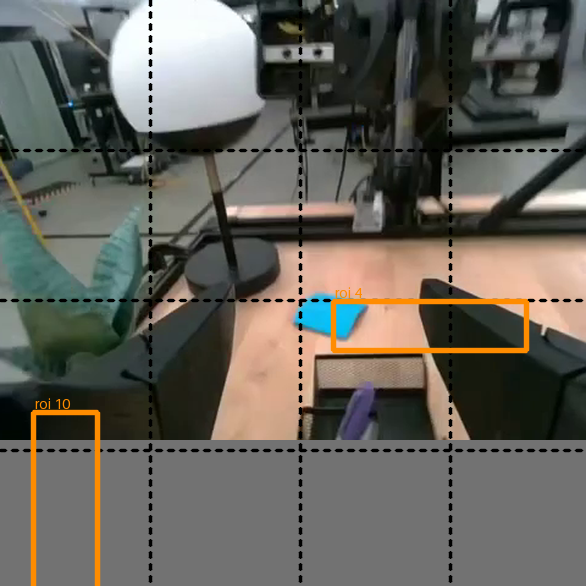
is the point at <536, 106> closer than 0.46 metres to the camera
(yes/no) no
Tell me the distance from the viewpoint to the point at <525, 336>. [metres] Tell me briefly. Somewhere near 0.069 metres.
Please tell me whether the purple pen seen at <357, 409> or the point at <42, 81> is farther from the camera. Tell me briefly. That's the point at <42, 81>.
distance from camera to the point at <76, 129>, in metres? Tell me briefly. Somewhere near 5.394 metres.
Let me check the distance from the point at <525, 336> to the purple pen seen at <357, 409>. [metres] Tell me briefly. That's roughly 0.201 metres.
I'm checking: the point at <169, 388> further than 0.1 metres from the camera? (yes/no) no
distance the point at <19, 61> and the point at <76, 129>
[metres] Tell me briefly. Best guess: 1.011 metres.
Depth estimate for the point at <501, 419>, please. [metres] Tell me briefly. It's 0.071 metres away.
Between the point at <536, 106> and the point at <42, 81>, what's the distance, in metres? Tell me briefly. Just about 5.534 metres.
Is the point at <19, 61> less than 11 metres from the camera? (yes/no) yes
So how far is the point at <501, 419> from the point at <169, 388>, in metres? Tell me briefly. Roughly 0.059 metres in a straight line.
